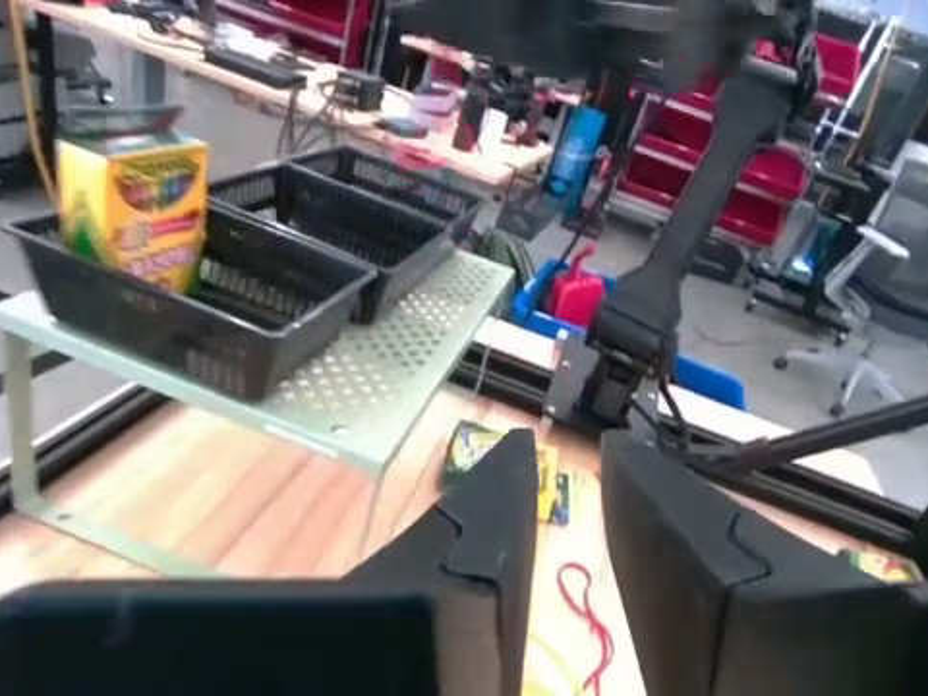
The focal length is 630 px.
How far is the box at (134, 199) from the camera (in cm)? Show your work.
Real size ≈ 7.4 cm
Endpoints: (58, 199), (205, 199)
Size in pixels = 205 - 58 = 147 px
Depth = focal length · real size / size in pixels = 630 · 7.4 / 147 = 31.7 cm
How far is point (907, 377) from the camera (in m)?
3.309
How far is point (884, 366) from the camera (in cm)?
335.5
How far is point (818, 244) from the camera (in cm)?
362.3
